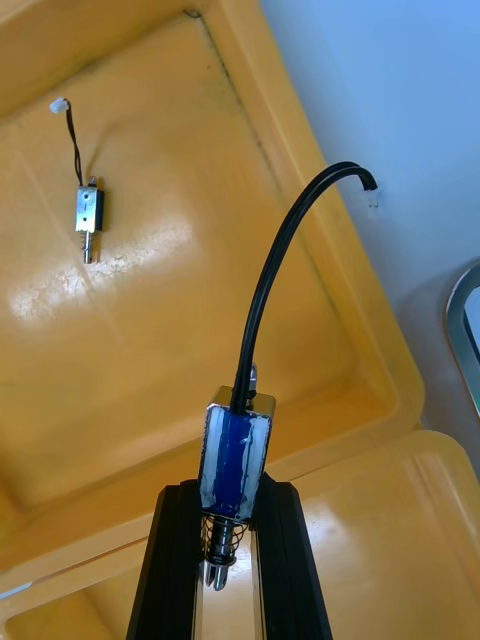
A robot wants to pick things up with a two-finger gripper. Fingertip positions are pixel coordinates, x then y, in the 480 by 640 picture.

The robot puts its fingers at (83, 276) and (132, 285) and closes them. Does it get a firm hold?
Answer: No

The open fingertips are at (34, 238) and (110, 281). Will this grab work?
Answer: No

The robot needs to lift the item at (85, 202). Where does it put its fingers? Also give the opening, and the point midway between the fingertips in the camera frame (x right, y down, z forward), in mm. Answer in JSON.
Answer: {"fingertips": [[66, 219], [116, 227]], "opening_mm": 36, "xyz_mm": [-97, -61, 275]}

